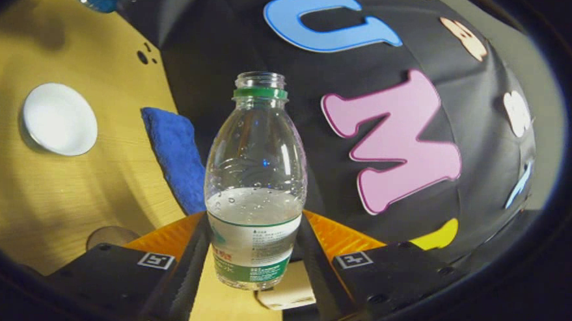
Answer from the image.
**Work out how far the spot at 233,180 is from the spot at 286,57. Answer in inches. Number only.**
21.8

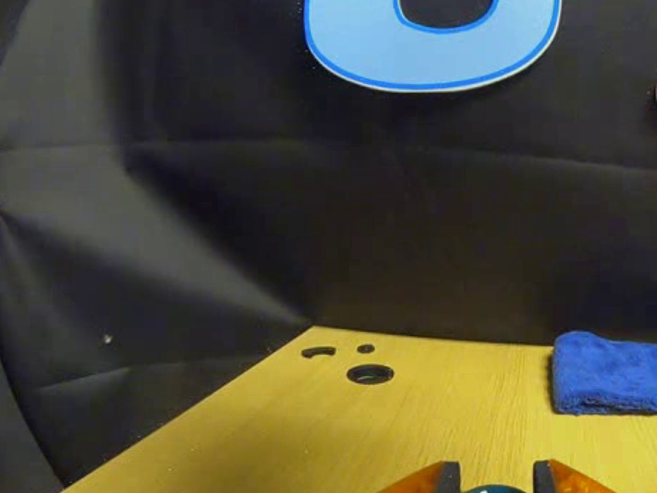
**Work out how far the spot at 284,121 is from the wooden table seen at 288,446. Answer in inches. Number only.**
15.0

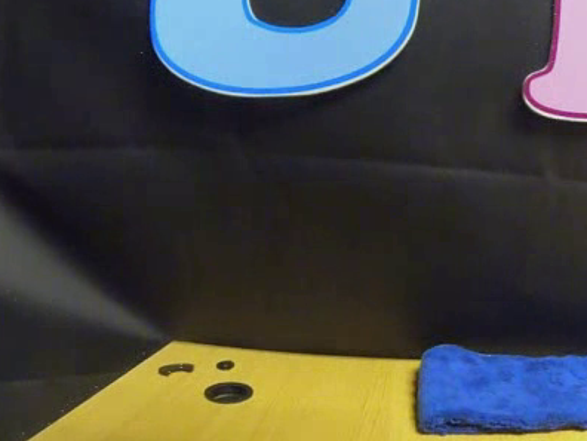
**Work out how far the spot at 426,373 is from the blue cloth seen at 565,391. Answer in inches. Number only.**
6.1

